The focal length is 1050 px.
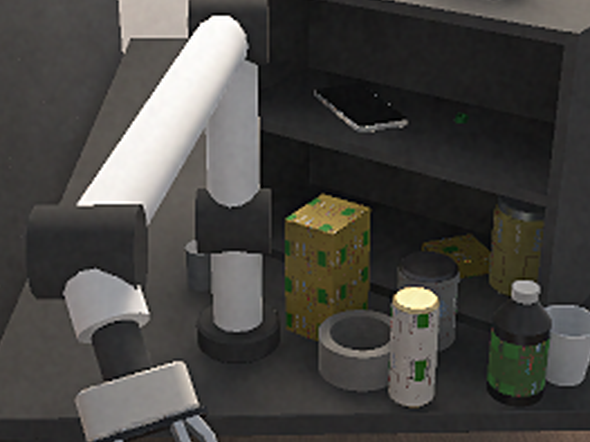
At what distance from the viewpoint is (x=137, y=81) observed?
86.56 inches

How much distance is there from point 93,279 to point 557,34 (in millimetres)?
590

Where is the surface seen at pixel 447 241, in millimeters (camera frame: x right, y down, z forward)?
(216, 29, 1479)

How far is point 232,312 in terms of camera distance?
4.186 ft

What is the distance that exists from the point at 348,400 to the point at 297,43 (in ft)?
1.979

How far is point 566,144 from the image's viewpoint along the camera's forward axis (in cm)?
118.0

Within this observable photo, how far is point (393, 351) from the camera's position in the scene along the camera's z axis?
1.183 meters

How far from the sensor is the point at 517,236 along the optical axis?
134.2cm

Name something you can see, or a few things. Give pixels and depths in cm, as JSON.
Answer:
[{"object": "cup", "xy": [570, 351], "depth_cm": 120.7}]

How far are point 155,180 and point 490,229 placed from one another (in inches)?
29.03

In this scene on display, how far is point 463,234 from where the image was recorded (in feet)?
5.089

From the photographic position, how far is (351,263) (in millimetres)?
1300

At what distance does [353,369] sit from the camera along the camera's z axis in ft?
4.009

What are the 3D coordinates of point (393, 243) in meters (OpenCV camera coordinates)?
(0.145, 0.033, 1.528)
